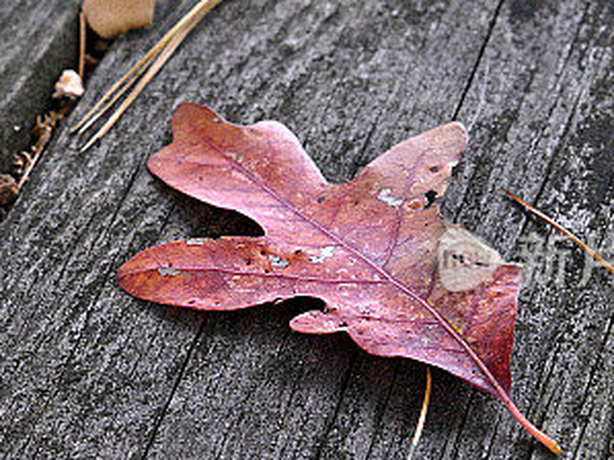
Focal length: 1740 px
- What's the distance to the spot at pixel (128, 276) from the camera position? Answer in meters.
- About 0.318 m.
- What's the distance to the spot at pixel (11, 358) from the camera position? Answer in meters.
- About 0.313 m.
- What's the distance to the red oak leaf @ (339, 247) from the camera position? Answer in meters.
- About 0.315 m.
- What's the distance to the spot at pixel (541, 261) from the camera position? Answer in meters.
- About 0.321 m.
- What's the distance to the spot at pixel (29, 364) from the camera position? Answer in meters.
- About 0.313 m.
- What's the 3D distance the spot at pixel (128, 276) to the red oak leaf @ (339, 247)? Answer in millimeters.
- About 39 mm apart.
